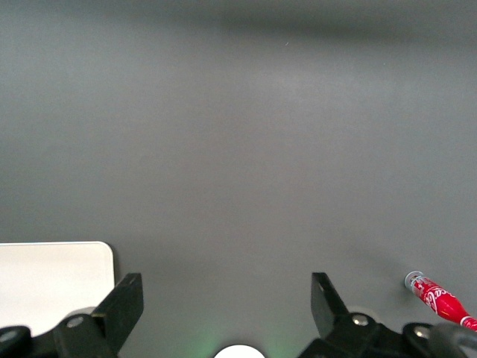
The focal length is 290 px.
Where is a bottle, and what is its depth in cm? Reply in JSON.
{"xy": [444, 303], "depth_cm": 57.0}
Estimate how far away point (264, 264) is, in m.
0.679
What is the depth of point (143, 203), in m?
0.654
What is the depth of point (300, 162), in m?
0.655
